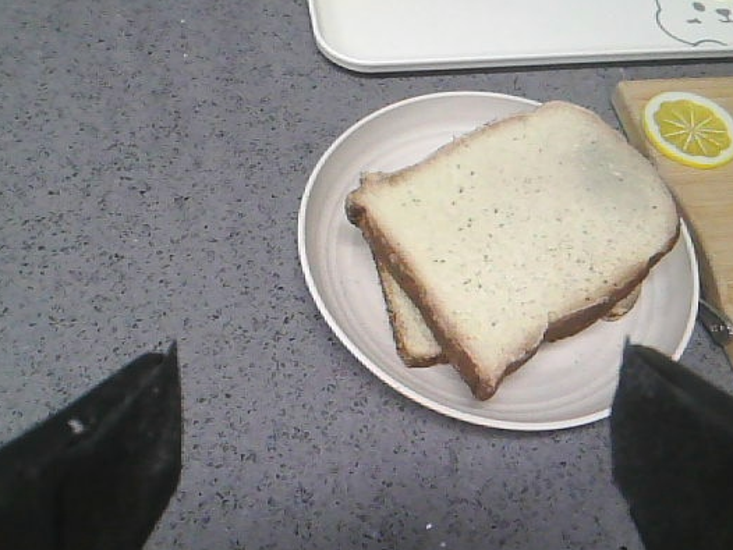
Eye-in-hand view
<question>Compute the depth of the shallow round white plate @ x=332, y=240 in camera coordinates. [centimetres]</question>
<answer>Roughly 34.7 cm</answer>
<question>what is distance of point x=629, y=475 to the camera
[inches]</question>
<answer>Roughly 3.9 in</answer>
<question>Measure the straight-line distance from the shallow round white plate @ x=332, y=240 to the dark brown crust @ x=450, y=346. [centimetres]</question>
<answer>Roughly 9.1 cm</answer>
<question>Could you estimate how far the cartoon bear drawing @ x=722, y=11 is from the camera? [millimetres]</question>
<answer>Roughly 480 mm</answer>
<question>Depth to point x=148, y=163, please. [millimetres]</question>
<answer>Roughly 371 mm</answer>
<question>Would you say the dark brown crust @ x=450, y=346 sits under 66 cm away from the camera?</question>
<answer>Yes</answer>
